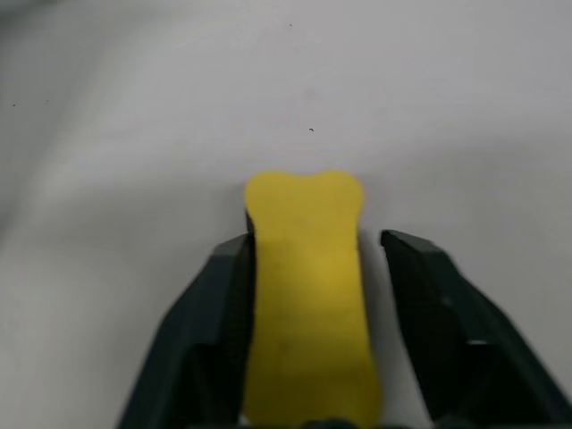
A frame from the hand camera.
How long would a straight line from pixel (55, 141) to the yellow eraser near (308, 296) be? [centimeters]
~10.7 cm.
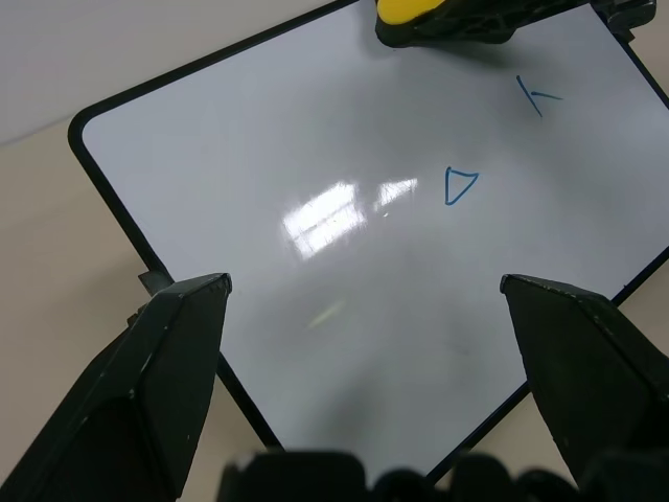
How long would a straight line from the small triangle near (459, 185) to pixel (229, 194) be? [centimeters]
~9.9 cm.
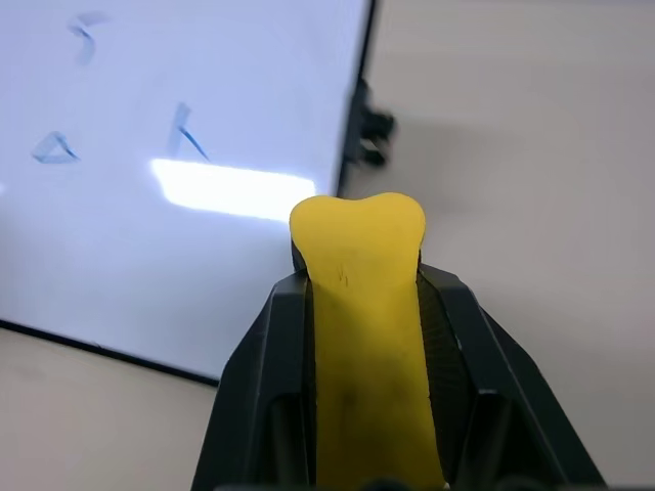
How long would a straight line from pixel (322, 469) to the eraser near (360, 247) be? [centimeters]
~4.8 cm.
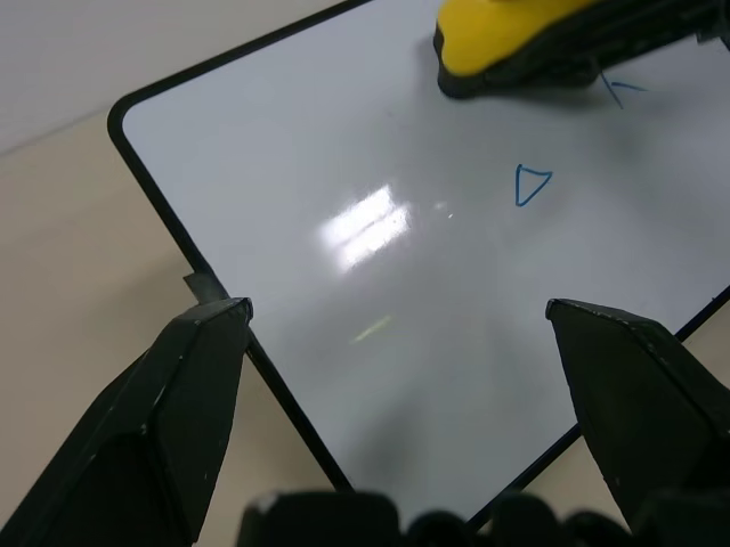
How long would a straight line from the thin angled stroke near (616, 84) to pixel (568, 316) be? [centimeters]
~14.6 cm.
